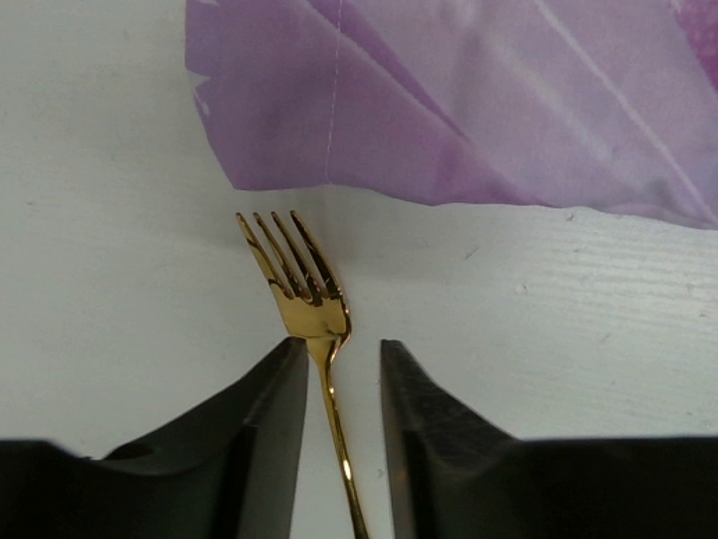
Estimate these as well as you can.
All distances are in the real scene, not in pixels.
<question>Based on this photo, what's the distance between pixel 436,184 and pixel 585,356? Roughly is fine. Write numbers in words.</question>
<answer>eight centimetres</answer>
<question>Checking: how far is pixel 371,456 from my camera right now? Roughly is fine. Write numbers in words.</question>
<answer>twenty centimetres</answer>
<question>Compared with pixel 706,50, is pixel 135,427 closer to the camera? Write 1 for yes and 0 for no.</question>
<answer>0</answer>
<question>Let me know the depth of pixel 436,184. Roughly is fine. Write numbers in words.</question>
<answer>thirteen centimetres</answer>
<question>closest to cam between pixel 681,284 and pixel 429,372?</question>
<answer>pixel 681,284</answer>
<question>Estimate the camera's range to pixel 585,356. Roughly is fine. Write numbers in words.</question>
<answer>sixteen centimetres</answer>
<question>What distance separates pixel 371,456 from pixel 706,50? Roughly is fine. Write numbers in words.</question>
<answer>sixteen centimetres</answer>
